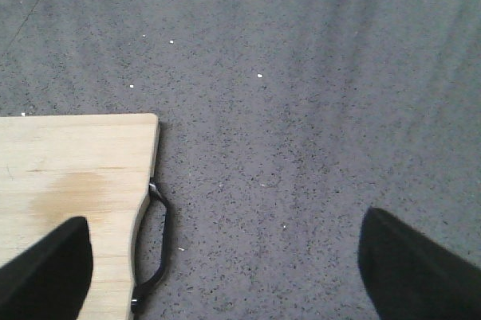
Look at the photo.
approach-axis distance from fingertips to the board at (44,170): 22.2 cm.
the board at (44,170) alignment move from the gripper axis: 16.2 cm left and 8.4 cm down.
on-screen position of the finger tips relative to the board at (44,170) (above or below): Below.
